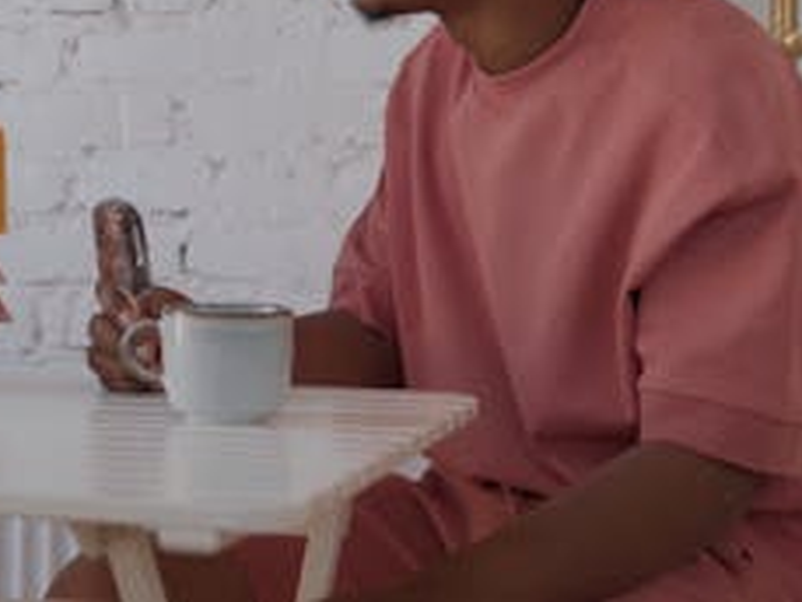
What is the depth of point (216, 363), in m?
2.411
